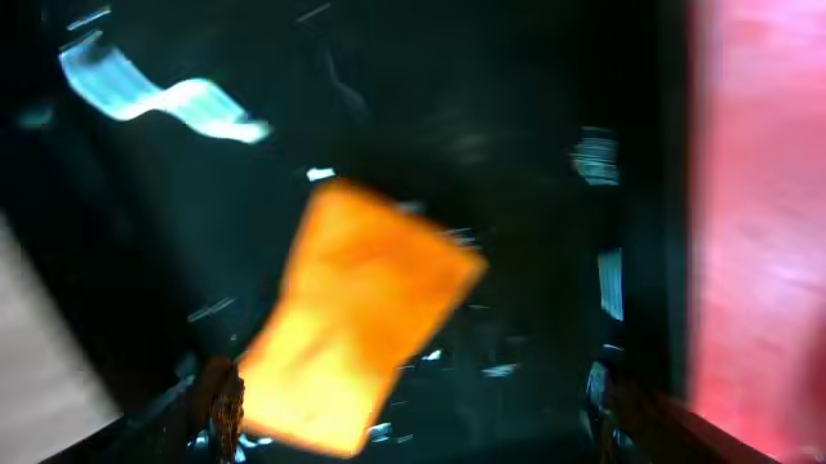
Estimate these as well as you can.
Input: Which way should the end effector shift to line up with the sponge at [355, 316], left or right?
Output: Left.
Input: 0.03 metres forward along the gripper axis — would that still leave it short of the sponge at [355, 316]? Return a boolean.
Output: True
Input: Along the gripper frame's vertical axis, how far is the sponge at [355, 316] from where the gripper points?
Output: Down by 0.022 metres.
